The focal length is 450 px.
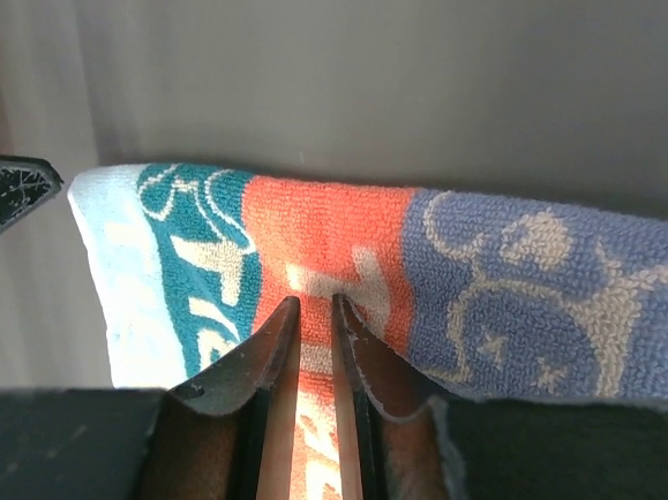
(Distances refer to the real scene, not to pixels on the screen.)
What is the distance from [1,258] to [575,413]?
1.510ft

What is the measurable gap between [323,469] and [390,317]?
0.249ft

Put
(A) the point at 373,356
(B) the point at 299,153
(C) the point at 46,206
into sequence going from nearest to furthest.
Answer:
(A) the point at 373,356 → (B) the point at 299,153 → (C) the point at 46,206

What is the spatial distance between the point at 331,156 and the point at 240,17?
0.186 feet

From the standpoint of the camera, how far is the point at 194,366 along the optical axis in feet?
0.678

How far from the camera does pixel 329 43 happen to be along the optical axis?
0.419 feet

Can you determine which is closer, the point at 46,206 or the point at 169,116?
the point at 169,116

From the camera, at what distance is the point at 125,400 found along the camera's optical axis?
0.033 metres

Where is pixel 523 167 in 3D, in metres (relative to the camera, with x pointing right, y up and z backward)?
(0.044, 0.019, -0.105)

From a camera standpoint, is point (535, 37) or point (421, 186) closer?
point (535, 37)

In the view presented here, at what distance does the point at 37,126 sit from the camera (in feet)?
0.872

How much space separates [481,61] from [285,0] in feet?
0.212

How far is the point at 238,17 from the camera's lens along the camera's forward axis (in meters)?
0.146

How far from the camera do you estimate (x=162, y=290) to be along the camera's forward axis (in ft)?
0.669

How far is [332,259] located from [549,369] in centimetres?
6.5

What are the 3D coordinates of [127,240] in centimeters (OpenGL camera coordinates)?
(-9.5, 0.5, -20.6)

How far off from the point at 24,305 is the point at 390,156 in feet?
1.241

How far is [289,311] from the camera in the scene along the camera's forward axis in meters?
0.124

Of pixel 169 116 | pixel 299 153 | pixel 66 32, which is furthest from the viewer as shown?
pixel 66 32

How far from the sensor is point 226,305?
0.584ft

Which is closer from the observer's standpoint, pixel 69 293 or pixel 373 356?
pixel 373 356

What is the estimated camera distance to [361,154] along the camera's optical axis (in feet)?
0.430

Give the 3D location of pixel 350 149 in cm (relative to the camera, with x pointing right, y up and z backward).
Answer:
(0.5, 3.0, -13.3)
